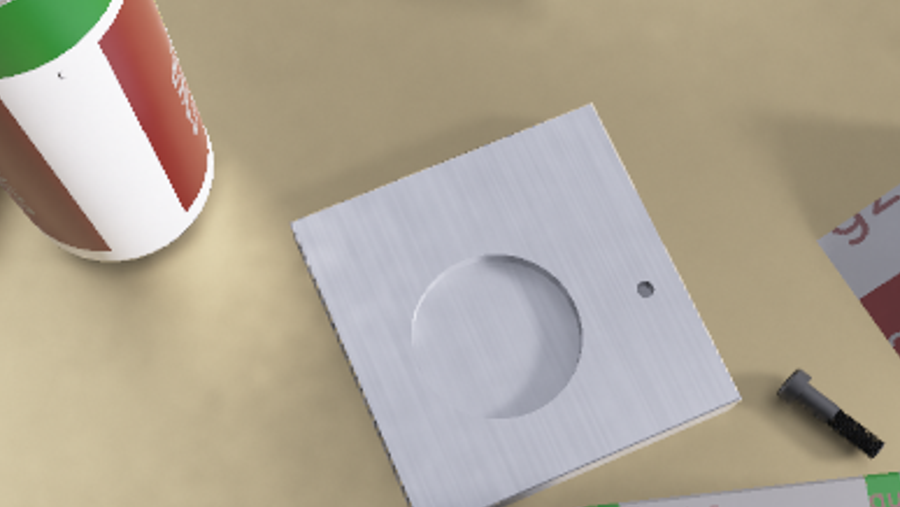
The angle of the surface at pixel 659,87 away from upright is 90 degrees.
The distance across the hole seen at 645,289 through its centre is 0.005 m.
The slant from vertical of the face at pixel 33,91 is 0 degrees.
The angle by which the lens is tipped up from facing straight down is 20 degrees.
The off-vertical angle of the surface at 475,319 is 90 degrees.
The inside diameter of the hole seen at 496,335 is 0.044 m.
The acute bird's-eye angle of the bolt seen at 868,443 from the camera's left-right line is 40 degrees.
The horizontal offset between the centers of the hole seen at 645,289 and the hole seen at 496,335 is 0.041 m.
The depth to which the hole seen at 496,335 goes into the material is 0.005 m.
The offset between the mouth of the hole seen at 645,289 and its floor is 0.004 m.
